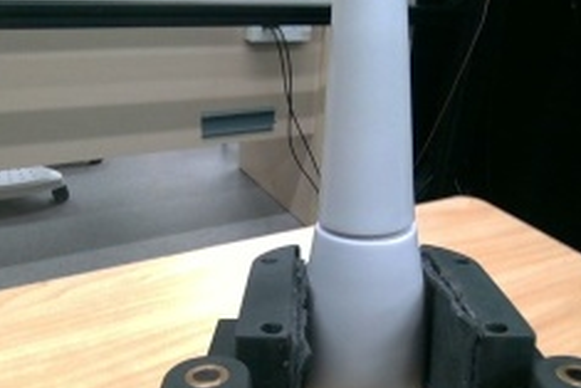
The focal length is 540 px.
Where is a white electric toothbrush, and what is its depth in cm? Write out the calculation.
Pixel: (367, 337)
Endpoints: (311, 260), (419, 263)
Size in pixels = √((419 − 311)² + (263 − 260)²) = 108 px
Actual size ≈ 1.9 cm
Depth = focal length × actual size / size in pixels = 540 × 1.9 / 108 = 9.5 cm
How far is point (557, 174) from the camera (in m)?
1.268
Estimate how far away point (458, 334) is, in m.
0.082
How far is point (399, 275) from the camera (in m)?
0.092
